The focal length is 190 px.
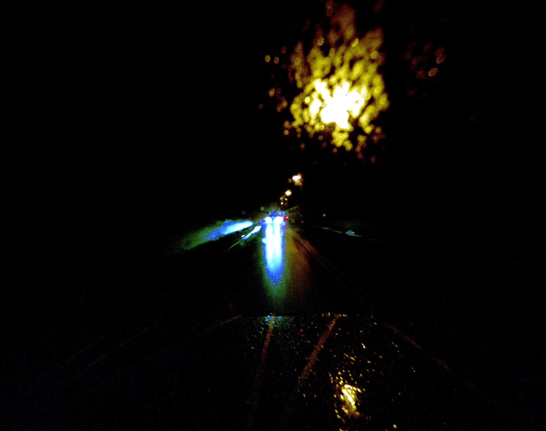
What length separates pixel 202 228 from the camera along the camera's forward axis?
31.1 feet

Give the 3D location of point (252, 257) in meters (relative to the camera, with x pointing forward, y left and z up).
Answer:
(7.90, 0.90, -1.62)

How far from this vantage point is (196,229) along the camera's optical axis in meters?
8.82

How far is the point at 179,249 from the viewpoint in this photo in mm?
7008

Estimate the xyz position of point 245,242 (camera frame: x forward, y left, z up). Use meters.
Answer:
(12.37, 1.87, -1.58)

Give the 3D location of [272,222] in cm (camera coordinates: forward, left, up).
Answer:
(3454, 22, -97)

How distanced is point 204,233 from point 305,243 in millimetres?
5593

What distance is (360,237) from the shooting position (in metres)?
12.1

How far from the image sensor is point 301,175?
16593mm

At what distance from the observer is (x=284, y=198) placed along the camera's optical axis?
38.7 meters

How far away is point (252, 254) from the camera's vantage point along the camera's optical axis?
8295 mm

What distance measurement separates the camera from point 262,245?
11108mm

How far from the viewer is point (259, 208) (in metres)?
42.6

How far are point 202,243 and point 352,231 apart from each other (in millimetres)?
11565

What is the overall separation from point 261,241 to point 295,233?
16.2 feet

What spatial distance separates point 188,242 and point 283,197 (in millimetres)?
29664

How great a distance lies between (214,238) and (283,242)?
4.02m
